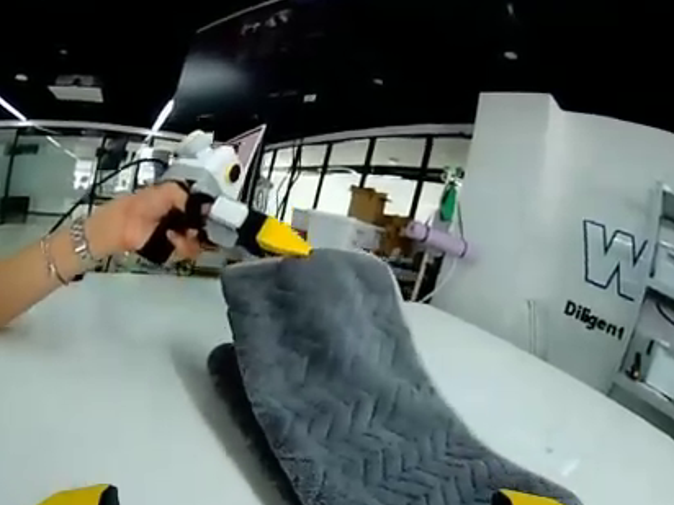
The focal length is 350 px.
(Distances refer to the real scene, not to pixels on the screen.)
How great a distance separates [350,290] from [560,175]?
2685mm

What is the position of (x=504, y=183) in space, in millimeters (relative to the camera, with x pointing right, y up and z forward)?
(1311, 597, 2472)

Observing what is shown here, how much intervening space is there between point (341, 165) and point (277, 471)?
5.075 meters

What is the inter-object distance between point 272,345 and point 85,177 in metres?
6.470

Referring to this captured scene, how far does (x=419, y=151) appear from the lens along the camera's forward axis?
398.5 cm

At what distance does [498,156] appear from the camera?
8.322 feet

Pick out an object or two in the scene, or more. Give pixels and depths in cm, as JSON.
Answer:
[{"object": "grey towel", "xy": [378, 440], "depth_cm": 22.0}, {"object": "white table", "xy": [59, 399], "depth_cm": 19.8}]

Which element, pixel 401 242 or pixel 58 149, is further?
pixel 58 149

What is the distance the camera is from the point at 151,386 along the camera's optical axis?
0.882 ft

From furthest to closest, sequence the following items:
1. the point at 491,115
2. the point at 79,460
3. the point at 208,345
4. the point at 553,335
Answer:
the point at 491,115 → the point at 553,335 → the point at 208,345 → the point at 79,460

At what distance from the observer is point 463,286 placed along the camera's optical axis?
2.583 m

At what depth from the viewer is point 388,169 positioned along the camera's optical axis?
4.339 m

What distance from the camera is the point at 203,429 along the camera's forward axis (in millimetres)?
234

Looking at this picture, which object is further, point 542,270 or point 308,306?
point 542,270

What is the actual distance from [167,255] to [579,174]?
2.848 metres

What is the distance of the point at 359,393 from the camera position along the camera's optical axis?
24.9 centimetres

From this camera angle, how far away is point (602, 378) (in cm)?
178.5

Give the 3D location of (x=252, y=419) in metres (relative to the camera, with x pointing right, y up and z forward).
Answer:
(-0.073, -0.144, 0.269)
